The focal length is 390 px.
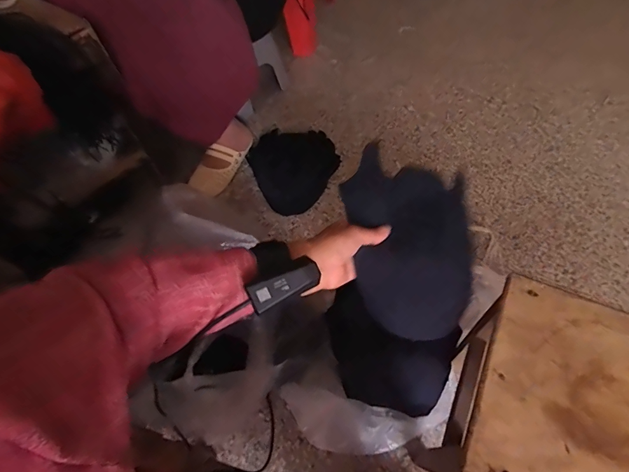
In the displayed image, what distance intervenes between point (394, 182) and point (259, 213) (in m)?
0.535

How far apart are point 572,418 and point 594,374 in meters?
0.052

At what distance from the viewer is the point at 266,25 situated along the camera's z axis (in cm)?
100.1

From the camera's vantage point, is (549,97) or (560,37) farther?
(560,37)

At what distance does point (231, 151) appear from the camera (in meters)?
1.018

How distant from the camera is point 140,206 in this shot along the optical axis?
0.996 metres

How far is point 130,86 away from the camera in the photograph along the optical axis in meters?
0.768

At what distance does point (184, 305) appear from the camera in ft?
1.163

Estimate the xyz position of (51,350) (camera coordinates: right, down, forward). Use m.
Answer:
(-0.144, 0.062, 0.219)

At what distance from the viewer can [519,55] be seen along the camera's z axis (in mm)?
1279

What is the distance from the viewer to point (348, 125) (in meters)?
1.124

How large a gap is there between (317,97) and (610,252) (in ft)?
2.869

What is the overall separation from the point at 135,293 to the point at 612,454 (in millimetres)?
442

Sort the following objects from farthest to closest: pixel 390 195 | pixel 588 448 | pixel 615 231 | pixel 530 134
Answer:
pixel 530 134
pixel 615 231
pixel 390 195
pixel 588 448

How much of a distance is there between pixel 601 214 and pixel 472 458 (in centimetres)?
85.0

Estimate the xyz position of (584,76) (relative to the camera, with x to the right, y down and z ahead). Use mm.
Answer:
(864, -512, 1197)

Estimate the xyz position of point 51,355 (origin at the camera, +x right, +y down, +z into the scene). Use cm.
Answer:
(-14.2, 6.5, 21.6)

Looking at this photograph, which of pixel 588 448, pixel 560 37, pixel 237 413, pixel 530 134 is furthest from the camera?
pixel 560 37

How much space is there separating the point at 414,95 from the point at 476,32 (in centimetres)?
46.2

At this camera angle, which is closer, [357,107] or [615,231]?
[615,231]

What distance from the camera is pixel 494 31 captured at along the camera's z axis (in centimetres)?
137.1

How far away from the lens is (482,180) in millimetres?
1006

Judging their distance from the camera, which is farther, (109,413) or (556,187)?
(556,187)
